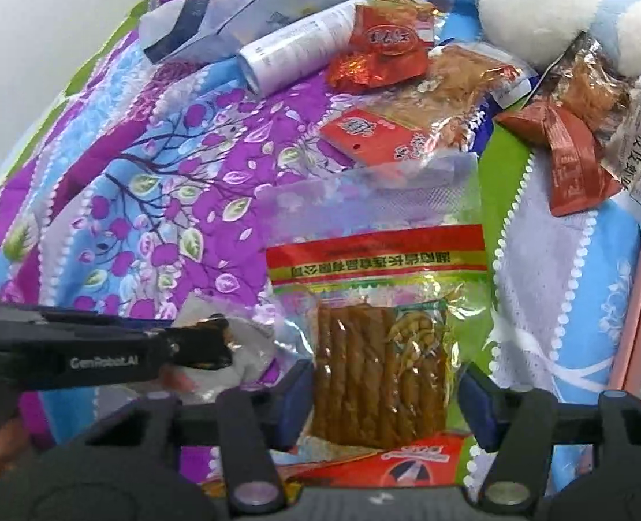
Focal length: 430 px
The range from the camera to the surface at <432, 327> is 127 mm.
From the look of it, the surface at <37, 226> is 369 mm from the camera.
The surface at <216, 29> has a depth from the camera of 397 mm.
Measured from the camera, the surface at <425, 431> is 123 mm away.
Measured point to point, the surface at <216, 29> and the surface at <425, 431> are 428 mm apart.
The depth of the surface at <527, 471> is 57 mm.
